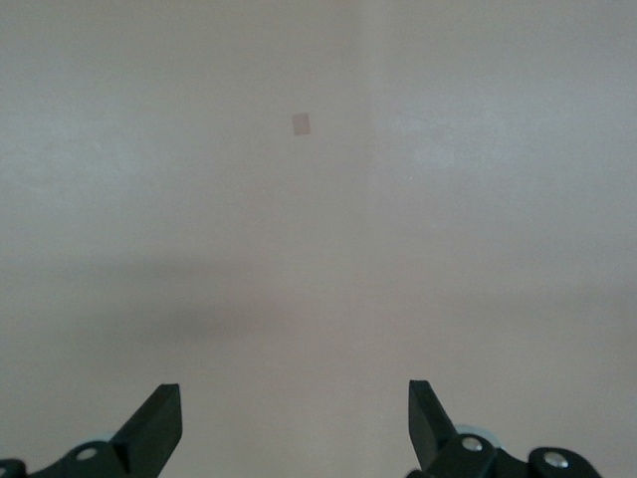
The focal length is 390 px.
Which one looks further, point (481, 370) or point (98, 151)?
point (481, 370)

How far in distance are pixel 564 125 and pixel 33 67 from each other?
758 mm

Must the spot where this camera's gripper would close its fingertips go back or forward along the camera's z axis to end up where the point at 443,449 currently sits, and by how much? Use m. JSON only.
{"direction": "back", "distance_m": 0.056}

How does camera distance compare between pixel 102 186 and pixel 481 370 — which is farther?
pixel 481 370

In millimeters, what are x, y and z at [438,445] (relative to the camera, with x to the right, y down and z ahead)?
(35, 60, 114)

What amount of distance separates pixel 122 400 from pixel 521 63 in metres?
0.786

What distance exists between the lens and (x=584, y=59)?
0.544m

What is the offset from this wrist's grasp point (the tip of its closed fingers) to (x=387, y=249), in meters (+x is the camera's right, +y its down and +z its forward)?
(0.110, -0.053, 0.417)

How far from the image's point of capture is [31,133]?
0.543 meters

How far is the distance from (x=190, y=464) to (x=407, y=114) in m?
0.648

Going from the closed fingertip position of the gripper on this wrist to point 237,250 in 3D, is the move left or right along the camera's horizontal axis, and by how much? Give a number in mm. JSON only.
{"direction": "left", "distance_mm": 115}

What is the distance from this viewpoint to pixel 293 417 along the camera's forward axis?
0.620 m

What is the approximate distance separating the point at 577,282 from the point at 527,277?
0.267ft

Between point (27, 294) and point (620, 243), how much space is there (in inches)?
35.67

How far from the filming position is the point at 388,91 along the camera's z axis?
546mm

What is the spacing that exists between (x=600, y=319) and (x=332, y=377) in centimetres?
43.3

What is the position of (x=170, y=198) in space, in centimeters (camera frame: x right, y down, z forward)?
(-22.1, -6.5, 56.3)

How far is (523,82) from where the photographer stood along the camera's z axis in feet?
1.794

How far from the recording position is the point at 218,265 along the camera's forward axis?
0.580m

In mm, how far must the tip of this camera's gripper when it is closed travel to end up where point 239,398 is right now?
500

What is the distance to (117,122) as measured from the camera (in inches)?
21.44

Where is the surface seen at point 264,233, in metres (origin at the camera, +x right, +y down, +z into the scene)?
(-0.085, -0.015, 0.574)

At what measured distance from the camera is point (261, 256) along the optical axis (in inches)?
22.79

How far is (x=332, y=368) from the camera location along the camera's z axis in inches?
23.95

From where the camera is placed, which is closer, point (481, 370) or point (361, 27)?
point (361, 27)
